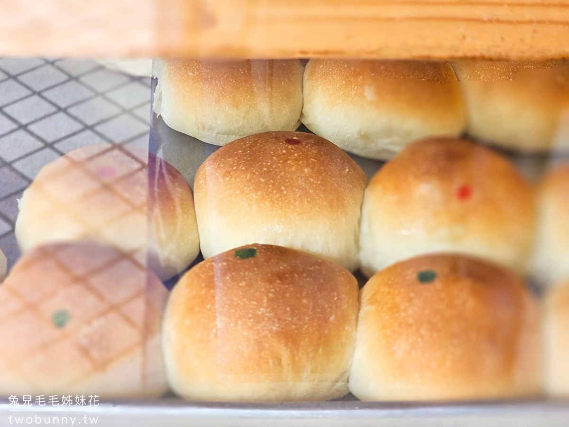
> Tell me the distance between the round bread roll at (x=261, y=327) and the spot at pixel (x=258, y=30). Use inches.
~5.5 inches
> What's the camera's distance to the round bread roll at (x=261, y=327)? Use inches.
~12.5 inches
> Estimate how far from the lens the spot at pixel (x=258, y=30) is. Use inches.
~8.8 inches
